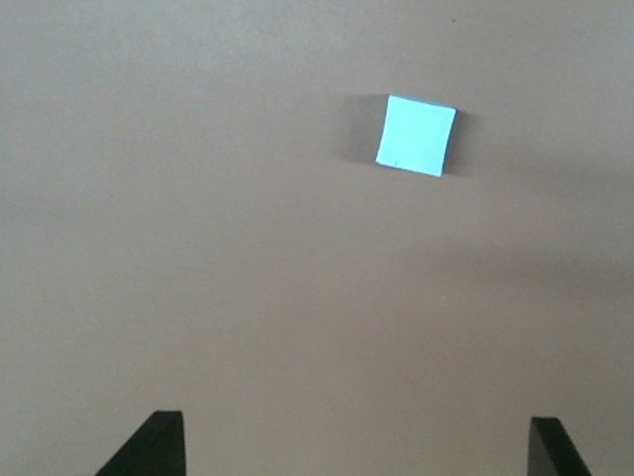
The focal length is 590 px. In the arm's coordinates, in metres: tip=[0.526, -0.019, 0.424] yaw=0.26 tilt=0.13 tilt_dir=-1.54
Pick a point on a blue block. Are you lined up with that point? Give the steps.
Blue block: at (417, 127)
Where the gripper would land: (395, 201)
Error right in the picture ≈ 0.022 m
Error up in the picture ≈ 0.074 m
Picture right, in the arm's axes = (cos(yaw), sin(yaw)) = (cos(0.26), sin(0.26)) = (0.966, 0.257)
Picture up, in the arm's axes = (-sin(yaw), cos(yaw)) = (-0.257, 0.966)
Move = error right × picture right + error up × picture up = 0.022 × (0.966, 0.257) + 0.074 × (-0.257, 0.966) = (0.002, 0.077) m
Goal = tip + move = (0.526, -0.019) + (0.002, 0.077) = (0.528, 0.058) m
Distance to move = √(0.002² + 0.077²) = 0.077 m
Lined up (within 0.02 m)? 0.077 ≥ 0.02, so no
